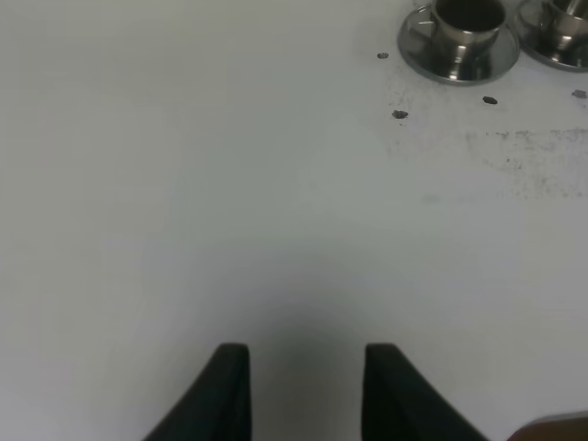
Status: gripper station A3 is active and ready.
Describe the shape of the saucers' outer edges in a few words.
Round, like a circle

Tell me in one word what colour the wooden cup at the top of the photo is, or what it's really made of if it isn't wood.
Metal

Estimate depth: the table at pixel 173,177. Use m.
0.409 metres

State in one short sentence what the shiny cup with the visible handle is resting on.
The cup is on a round metal saucer.

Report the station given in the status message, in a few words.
Station A3

